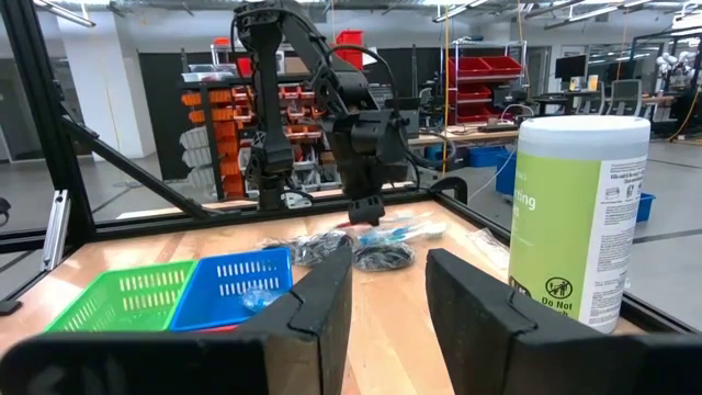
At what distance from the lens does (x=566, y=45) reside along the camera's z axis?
4.616 metres

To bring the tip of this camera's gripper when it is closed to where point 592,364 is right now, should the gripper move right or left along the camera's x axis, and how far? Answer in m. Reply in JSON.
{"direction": "right", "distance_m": 0.018}

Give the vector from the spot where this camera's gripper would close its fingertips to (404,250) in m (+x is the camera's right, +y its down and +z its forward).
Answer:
(0.067, 0.055, 0.425)

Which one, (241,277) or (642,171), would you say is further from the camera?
(241,277)

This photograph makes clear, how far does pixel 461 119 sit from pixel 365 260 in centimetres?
325.0

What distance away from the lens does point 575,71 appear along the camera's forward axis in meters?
3.991

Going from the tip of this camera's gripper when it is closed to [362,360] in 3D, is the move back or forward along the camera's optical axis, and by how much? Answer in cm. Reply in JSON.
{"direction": "forward", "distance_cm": 23.4}

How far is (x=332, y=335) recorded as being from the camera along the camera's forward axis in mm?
71

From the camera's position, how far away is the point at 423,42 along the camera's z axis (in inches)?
178.11

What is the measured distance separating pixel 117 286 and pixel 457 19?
5.033 m

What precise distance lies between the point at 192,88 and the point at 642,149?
256.2 cm

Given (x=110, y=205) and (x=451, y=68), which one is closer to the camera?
(x=110, y=205)

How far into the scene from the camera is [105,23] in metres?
4.058

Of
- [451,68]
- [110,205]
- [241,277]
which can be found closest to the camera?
[241,277]

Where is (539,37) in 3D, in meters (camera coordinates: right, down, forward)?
(2.407, -2.101, 4.569)

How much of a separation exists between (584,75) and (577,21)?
3.412ft

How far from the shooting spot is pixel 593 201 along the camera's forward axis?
0.309 meters

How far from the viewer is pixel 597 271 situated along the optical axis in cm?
32.6

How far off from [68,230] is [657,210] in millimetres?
3545

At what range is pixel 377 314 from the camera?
1.347 ft

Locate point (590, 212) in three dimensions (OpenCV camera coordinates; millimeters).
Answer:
(210, 10, 312)

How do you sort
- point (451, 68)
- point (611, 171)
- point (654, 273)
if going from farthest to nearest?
point (451, 68), point (654, 273), point (611, 171)

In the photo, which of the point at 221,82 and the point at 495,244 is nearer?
the point at 495,244

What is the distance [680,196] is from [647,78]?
7.361ft

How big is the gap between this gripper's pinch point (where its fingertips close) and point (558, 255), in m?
0.290

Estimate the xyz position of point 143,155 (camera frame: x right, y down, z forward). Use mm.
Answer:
(-2581, -570, 4409)

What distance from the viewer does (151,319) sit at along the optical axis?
42.2 centimetres
